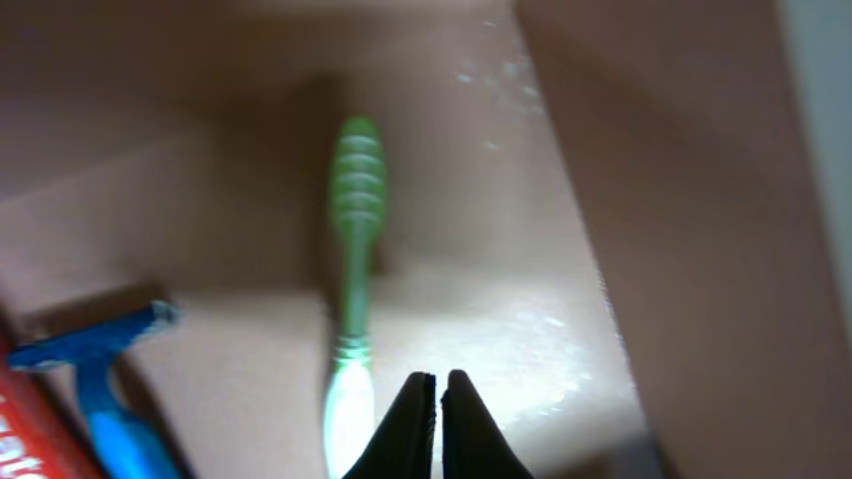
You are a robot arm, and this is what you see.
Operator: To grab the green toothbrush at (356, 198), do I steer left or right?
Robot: The green toothbrush at (356, 198)? left.
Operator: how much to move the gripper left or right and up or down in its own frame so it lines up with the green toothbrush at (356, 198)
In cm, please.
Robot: The gripper should go 1.7 centimetres left and 3.4 centimetres up.
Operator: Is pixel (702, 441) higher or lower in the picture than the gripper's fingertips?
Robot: Pixel (702, 441) is lower in the picture.
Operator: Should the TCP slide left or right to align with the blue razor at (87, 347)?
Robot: Left, judging by the image.
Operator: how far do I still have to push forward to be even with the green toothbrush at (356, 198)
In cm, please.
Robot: 3.1 centimetres from the fingertips.
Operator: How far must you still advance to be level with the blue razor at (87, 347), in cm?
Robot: 2.1 centimetres.
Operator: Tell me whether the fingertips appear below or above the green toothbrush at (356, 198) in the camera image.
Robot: The fingertips appear below the green toothbrush at (356, 198) in the camera image.
